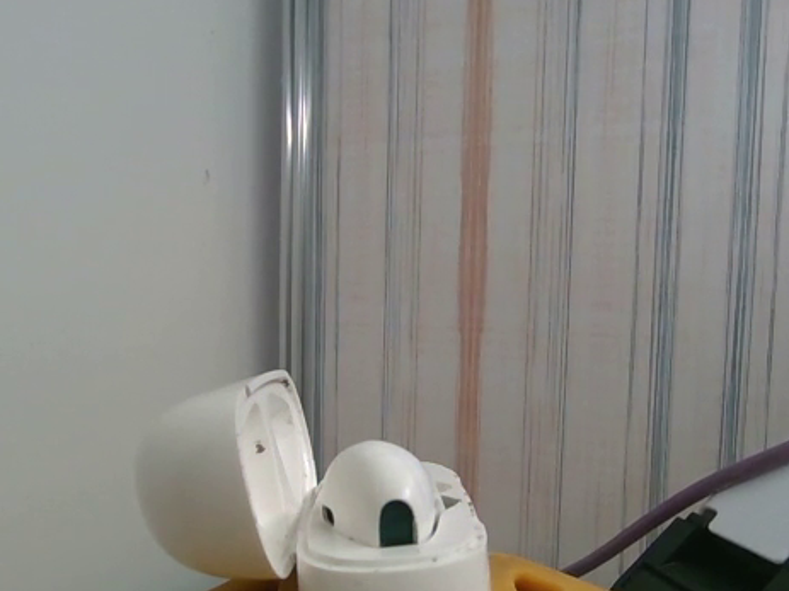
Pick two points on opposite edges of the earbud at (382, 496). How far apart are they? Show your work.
Actual size ~ 1.1 cm
Endpoints: (360, 542), (405, 450)
Size in pixels = sqrt((405 - 360)**2 + (542 - 450)**2) = 102 px
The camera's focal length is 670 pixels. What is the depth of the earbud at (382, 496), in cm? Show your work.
Depth = focal length * actual size / size in pixels = 670 * 1.1 / 102 = 7.2 cm
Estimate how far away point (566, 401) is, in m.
0.794
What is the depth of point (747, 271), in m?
0.701
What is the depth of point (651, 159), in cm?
73.6
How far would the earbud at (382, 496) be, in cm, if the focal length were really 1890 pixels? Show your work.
Depth = focal length * actual size / size in pixels = 1890 * 1.1 / 102 = 20.4 cm
